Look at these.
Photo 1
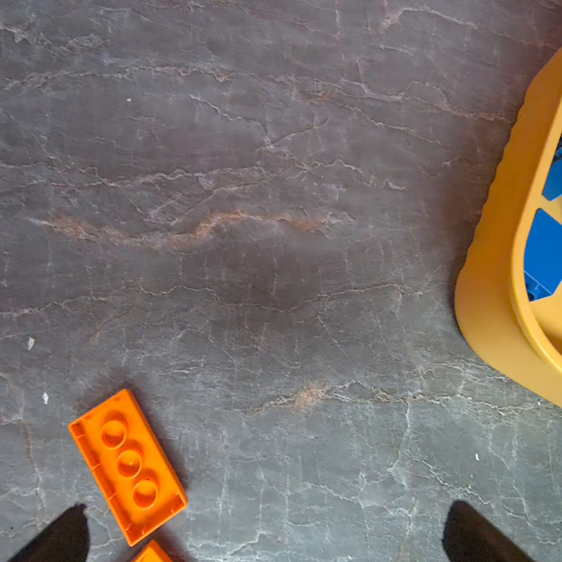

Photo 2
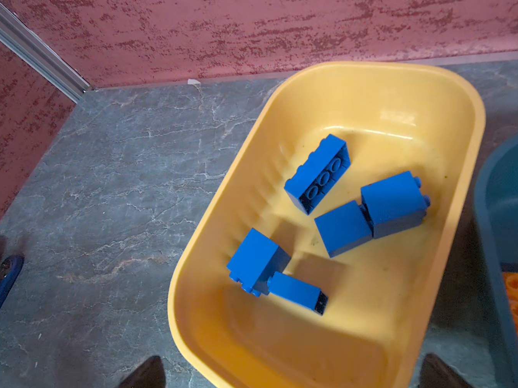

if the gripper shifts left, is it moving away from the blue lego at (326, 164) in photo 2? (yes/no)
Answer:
yes
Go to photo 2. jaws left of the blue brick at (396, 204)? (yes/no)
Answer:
yes
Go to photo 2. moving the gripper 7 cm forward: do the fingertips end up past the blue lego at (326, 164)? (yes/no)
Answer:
no
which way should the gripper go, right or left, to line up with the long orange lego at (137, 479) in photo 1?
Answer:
left
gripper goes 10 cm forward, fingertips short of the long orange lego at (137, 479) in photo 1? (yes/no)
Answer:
no
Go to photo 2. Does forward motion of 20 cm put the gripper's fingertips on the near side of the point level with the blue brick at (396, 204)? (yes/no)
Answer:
no
